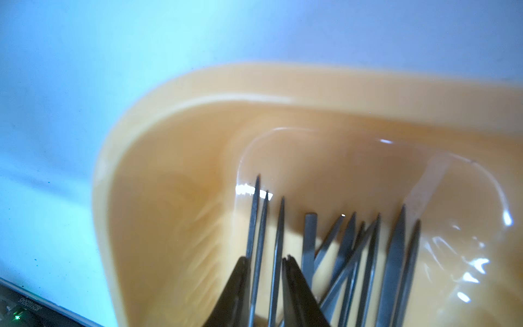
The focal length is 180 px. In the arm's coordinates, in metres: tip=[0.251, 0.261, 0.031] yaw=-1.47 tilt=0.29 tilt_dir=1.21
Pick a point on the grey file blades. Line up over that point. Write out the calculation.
Grey file blades: at (308, 241)
Spot straight below the gripper: (271, 238)
Gap right in the picture ≈ 0.021 m
Gap up in the picture ≈ 0.004 m
Picture right, in the arm's axes = (cos(yaw), sin(yaw)) = (cos(-1.47), sin(-1.47)) = (0.101, -0.995)
Picture up, in the arm's axes = (-sin(yaw), cos(yaw)) = (0.995, 0.101)
Move = gap right * picture right + gap up * picture up = 0.021 * (0.101, -0.995) + 0.004 * (0.995, 0.101) = (0.006, -0.020) m
Target = tip + move = (0.251, 0.261) + (0.006, -0.020) = (0.257, 0.241) m
Distance to move = sqrt(0.006^2 + (-0.020)^2) = 0.021 m
Lined up before the move (within 0.02 m)? 0.021 >= 0.02, so no
